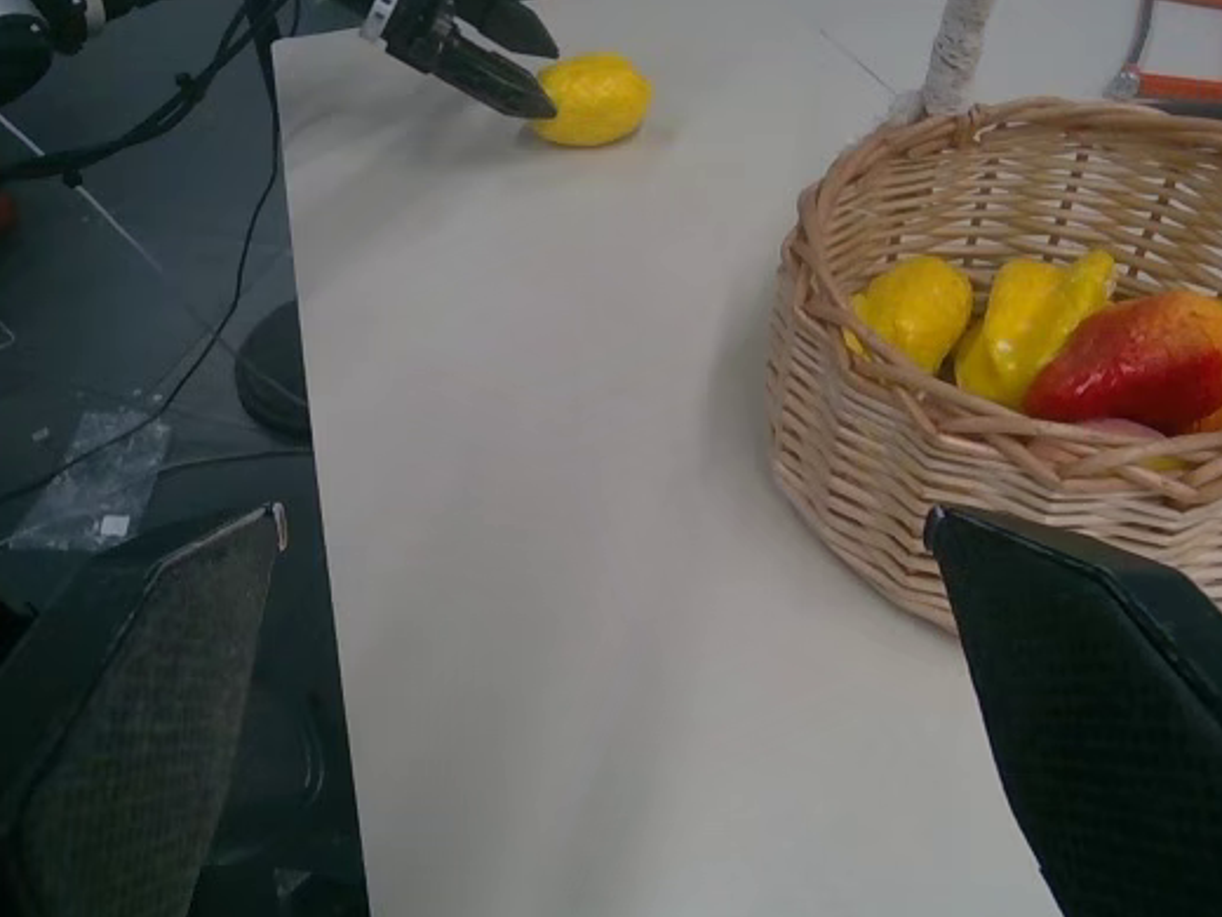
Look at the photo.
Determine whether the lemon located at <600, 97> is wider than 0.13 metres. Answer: no
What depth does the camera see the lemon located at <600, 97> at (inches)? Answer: 19.5 inches
